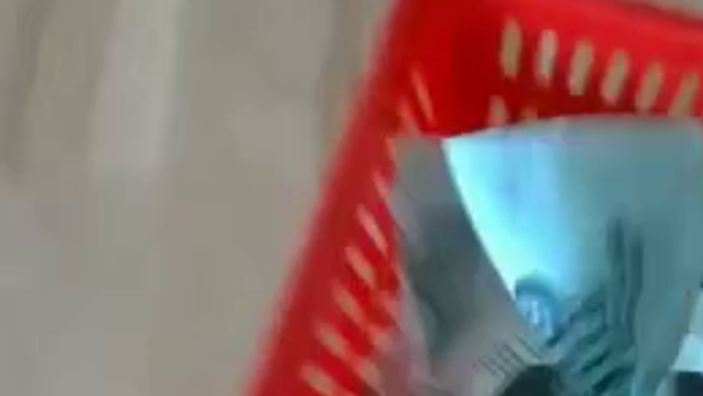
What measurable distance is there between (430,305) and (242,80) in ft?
0.30

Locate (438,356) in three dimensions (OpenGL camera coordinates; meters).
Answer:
(0.016, -0.029, -0.158)

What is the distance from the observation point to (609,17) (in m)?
0.15

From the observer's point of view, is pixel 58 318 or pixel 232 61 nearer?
pixel 58 318

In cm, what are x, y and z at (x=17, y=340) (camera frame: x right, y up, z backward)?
(-7.0, -3.1, -20.8)

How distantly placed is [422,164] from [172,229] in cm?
7.4

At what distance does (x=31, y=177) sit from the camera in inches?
8.78

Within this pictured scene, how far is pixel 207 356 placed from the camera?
0.661 ft

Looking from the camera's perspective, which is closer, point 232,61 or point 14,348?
point 14,348

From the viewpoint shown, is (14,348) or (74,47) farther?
(74,47)

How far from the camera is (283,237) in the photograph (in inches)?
8.28

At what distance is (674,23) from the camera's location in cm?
15.3

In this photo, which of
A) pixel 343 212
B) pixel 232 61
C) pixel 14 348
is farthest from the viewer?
pixel 232 61

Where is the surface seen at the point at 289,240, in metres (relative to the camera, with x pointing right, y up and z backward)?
(-0.013, -0.010, -0.210)

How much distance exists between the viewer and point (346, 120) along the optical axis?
220 mm

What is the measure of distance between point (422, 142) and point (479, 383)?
4.6 cm

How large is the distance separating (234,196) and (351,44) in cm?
4.8

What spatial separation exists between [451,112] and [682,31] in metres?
0.05

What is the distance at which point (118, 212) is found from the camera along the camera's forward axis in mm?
217

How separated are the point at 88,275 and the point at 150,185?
2.5 centimetres

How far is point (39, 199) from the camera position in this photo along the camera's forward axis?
221mm

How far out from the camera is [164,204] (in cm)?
21.7

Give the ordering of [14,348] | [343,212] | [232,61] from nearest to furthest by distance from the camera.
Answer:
[343,212]
[14,348]
[232,61]
